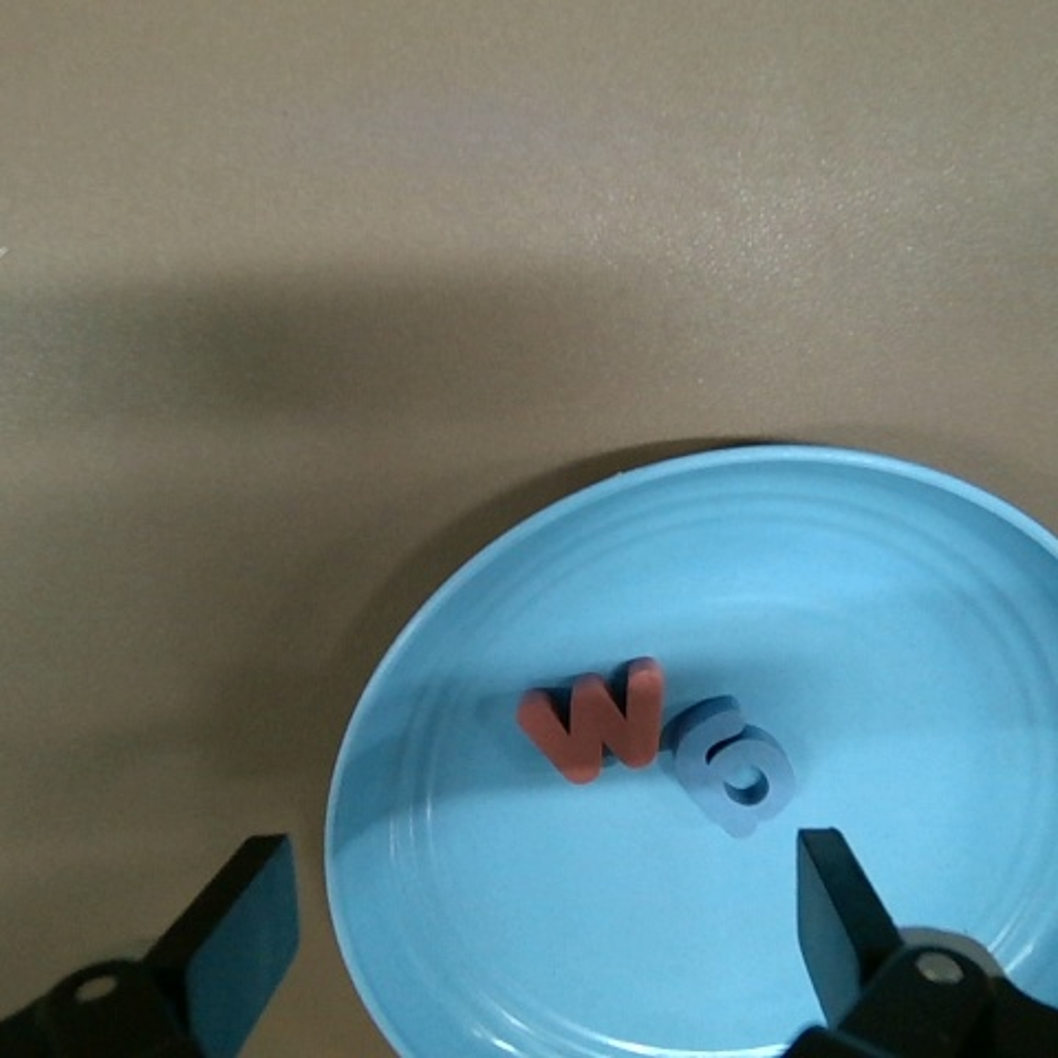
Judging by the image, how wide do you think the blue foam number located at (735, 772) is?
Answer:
24 millimetres
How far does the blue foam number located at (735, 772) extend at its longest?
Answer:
33 millimetres
